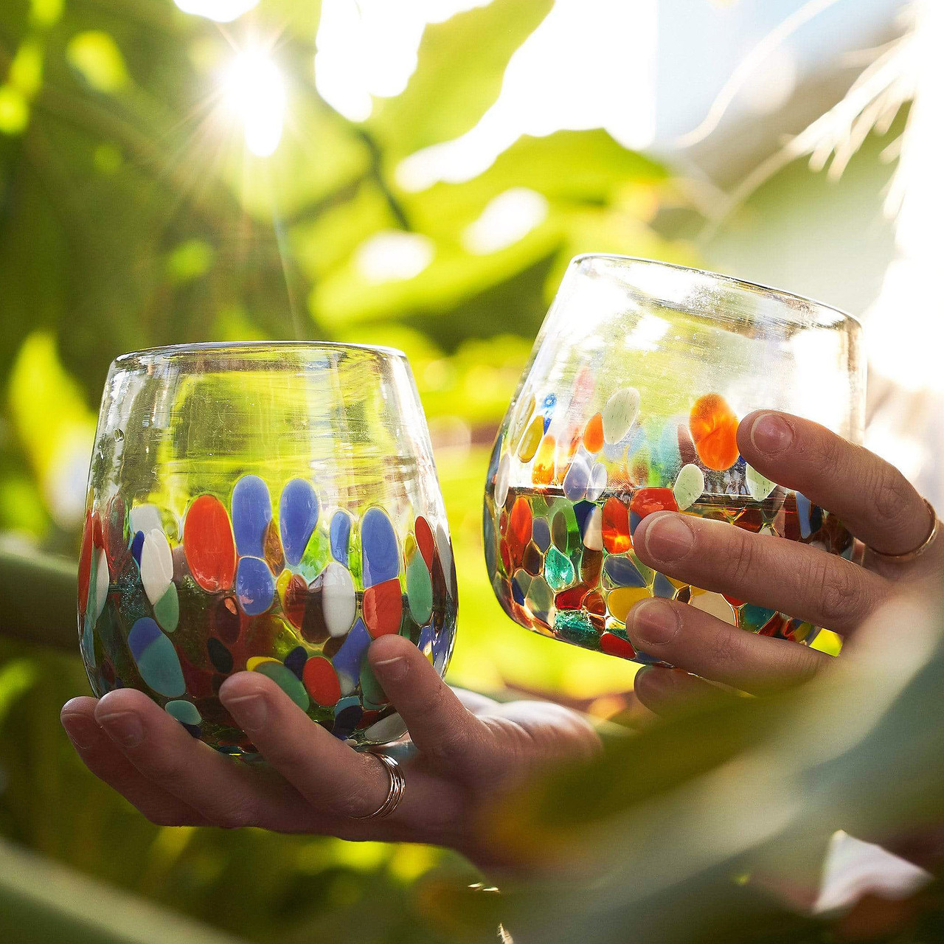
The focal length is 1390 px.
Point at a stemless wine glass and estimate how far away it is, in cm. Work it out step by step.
Pixel: (262, 532)
Edge pixels: (251, 754), (265, 346)
Size in the image = √((265 − 251)² + (754 − 346)²) = 408 px
Physical size ≈ 9.7 cm
Distance = focal length × physical size / size in the image = 1390 × 9.7 / 408 = 33.0 cm
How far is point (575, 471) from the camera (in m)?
0.360
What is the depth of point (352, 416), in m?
0.338
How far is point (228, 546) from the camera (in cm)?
32.3
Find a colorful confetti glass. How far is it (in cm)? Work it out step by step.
Pixel: (656, 442)
Edge pixels: (515, 619), (775, 293)
Size in the image = √((775 − 515)² + (619 − 293)²) = 417 px
Physical size ≈ 10.9 cm
Distance = focal length × physical size / size in the image = 1390 × 10.9 / 417 = 36.3 cm
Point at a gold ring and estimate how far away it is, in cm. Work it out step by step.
Pixel: (391, 792)
Edge pixels: (380, 818), (395, 761)
Size in the image = √((395 − 380)² + (818 − 761)²) = 59 px
Physical size ≈ 1.6 cm
Distance = focal length × physical size / size in the image = 1390 × 1.6 / 59 = 37.7 cm
